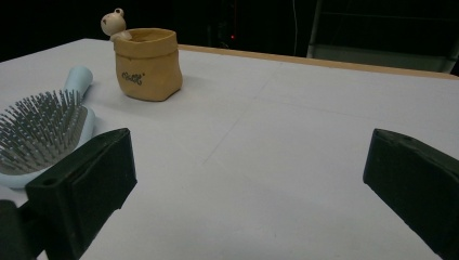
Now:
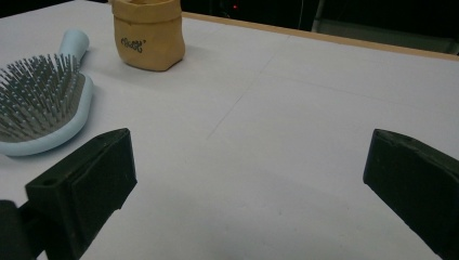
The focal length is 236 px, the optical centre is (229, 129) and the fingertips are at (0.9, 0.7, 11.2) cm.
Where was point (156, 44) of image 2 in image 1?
[154, 77]
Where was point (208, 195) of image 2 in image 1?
[203, 220]
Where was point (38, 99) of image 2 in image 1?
[42, 132]
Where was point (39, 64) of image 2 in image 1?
[45, 100]
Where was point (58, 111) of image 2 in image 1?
[61, 143]
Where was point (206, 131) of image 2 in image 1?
[202, 157]
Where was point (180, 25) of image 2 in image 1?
[176, 58]
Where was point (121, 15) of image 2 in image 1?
[122, 52]
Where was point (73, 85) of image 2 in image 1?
[75, 118]
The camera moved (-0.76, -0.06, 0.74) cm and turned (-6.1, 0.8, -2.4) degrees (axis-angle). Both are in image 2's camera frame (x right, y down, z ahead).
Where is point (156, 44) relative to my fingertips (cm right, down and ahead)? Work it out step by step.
In image 1: (154, 77)
Lens distortion: small
Corrected for the turn = (154, 77) rotated by (6.1, -0.8, 2.4) degrees = (151, 46)
Shift in x = 151 - 156 = -5 px, too small to triangulate
Depth ≈ 26.7 cm
Right of the camera = (x - centre x) × depth / focal length = (156 - 229) × 26.7 / 236 = -8.3 cm
Down from the camera = (y - centre y) × depth / focal length = (44 - 129) × 26.7 / 236 = -9.6 cm
Offset = (right, down, depth) - fingertips = (-8.3, -9.6, 26.7) - (0.9, 0.7, 11.2) = (-9.2, -10.3, 15.5) cm
Is that point where the fingertips would close? no
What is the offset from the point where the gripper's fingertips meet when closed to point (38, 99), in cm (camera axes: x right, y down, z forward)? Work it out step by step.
In image 1: (42, 132)
Lens distortion: small
Corrected for the turn = (42, 132) rotated by (6.1, -0.8, 2.4) degrees = (36, 99)
Shift in x = 36 - 38 = -2 px, too small to triangulate
Depth ≈ 18.7 cm
Right of the camera ≈ -15.3 cm
Down from the camera ≈ -2.5 cm
Offset = (right, down, depth) - fingertips = (-15.3, -2.5, 18.7) - (0.9, 0.7, 11.2) = (-16.2, -3.2, 7.5) cm
Is that point where the fingertips would close? no
